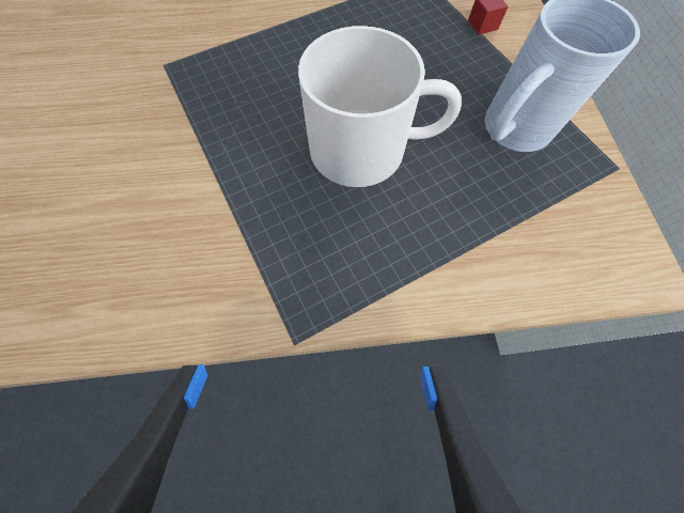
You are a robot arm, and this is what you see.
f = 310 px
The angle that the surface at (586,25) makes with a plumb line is 0°.
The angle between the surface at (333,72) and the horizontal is 90°.
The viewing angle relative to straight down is 21°.
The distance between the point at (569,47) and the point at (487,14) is 16.9 centimeters.
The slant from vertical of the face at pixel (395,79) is 0°.
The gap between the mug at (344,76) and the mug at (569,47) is 2.9 centimeters.
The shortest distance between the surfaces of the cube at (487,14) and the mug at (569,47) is 9.6 centimeters.
